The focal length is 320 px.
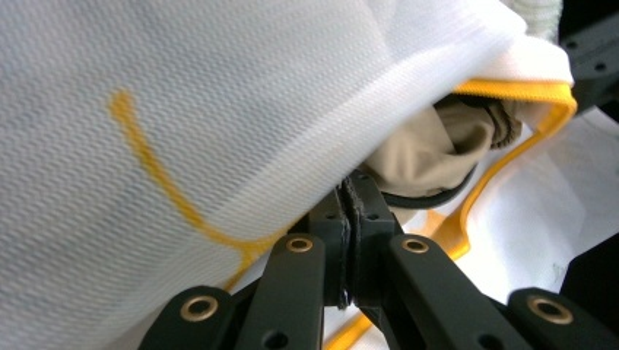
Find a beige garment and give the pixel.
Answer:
(429,146)

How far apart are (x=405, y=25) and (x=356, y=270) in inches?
2.85

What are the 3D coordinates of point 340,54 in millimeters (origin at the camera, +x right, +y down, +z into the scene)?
(9, -35, 91)

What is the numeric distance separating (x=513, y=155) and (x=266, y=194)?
24.6 cm

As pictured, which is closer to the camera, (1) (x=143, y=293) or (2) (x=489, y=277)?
(1) (x=143, y=293)

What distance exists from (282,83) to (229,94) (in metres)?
0.014

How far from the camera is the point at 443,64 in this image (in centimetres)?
9.5

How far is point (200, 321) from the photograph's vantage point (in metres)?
0.052

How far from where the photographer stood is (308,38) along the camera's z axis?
0.293 ft

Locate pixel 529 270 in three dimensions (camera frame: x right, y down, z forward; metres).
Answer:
(0.147, 0.064, 0.210)

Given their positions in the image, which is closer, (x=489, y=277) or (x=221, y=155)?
(x=221, y=155)

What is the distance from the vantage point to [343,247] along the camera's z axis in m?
0.083

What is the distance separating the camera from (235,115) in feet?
0.277

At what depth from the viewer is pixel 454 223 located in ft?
0.616

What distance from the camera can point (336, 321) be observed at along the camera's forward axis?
117 millimetres

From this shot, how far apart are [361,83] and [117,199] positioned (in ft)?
0.237

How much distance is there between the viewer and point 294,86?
8.8 cm
